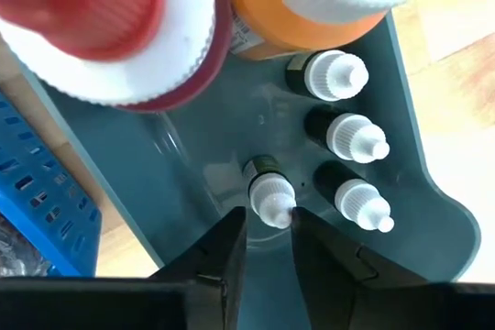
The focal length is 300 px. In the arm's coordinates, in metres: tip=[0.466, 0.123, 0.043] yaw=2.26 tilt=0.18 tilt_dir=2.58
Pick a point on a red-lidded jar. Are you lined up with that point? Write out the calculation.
Red-lidded jar: at (118, 46)
Where the gripper would land: (267, 219)
Gap right in the image ≈ -0.034 m
Gap up in the image ≈ 0.054 m
Image right, in the arm's axes = (cos(yaw), sin(yaw)) = (cos(2.26), sin(2.26)) = (-0.636, 0.772)
Image up, in the arm's axes = (-sin(yaw), cos(yaw)) = (-0.772, -0.636)
Move = gap right × image right + gap up × image up = -0.034 × (-0.636, 0.772) + 0.054 × (-0.772, -0.636) = (-0.020, -0.061) m
Goal = tip + move = (0.466, 0.123) + (-0.020, -0.061) = (0.446, 0.062) m
Distance to move = √((-0.020)² + (-0.061)²) = 0.064 m
Lined up (within 0.02 m)? 0.064 ≥ 0.02, so no
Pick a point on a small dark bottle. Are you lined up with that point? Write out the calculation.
Small dark bottle: at (263, 172)
Where the gripper would land: (267, 219)
Gap right in the image ≈ 0.003 m
Gap up in the image ≈ 0.012 m
Image right, in the arm's axes = (cos(yaw), sin(yaw)) = (cos(2.26), sin(2.26)) = (-0.636, 0.772)
Image up, in the arm's axes = (-sin(yaw), cos(yaw)) = (-0.772, -0.636)
Move = gap right × image right + gap up × image up = 0.003 × (-0.636, 0.772) + 0.012 × (-0.772, -0.636) = (-0.011, -0.005) m
Goal = tip + move = (0.466, 0.123) + (-0.011, -0.005) = (0.455, 0.118) m
Distance to move = √((-0.011)² + (-0.005)²) = 0.012 m
Lined up (within 0.02 m)? 0.012 < 0.02, so yes
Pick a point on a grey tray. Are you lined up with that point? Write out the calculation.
Grey tray: at (407, 215)
Where the gripper would land: (267, 219)
Gap right in the image ≈ 0.063 m
Gap up in the image ≈ -0.007 m
Image right, in the arm's axes = (cos(yaw), sin(yaw)) = (cos(2.26), sin(2.26)) = (-0.636, 0.772)
Image up, in the arm's axes = (-sin(yaw), cos(yaw)) = (-0.772, -0.636)
Move = gap right × image right + gap up × image up = 0.063 × (-0.636, 0.772) + (-0.007) × (-0.772, -0.636) = (-0.035, 0.053) m
Goal = tip + move = (0.466, 0.123) + (-0.035, 0.053) = (0.431, 0.176) m
Distance to move = √((-0.035)² + 0.053²) = 0.064 m
Lined up (within 0.02 m)? 0.064 ≥ 0.02, so no
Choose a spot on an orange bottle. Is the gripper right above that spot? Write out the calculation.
Orange bottle: at (301, 22)
Where the gripper would land: (267, 219)
Gap right in the image ≈ -0.005 m, ignoring height (the point only appears right of the landing spot because of the viewpoint)
Gap up in the image ≈ 0.060 m
Image right, in the arm's axes = (cos(yaw), sin(yaw)) = (cos(2.26), sin(2.26)) = (-0.636, 0.772)
Image up, in the arm's axes = (-sin(yaw), cos(yaw)) = (-0.772, -0.636)
Move = gap right × image right + gap up × image up = -0.005 × (-0.636, 0.772) + 0.060 × (-0.772, -0.636) = (-0.043, -0.042) m
Goal = tip + move = (0.466, 0.123) + (-0.043, -0.042) = (0.423, 0.081) m
Distance to move = √((-0.043)² + (-0.042)²) = 0.060 m
Lined up (within 0.02 m)? 0.060 ≥ 0.02, so no
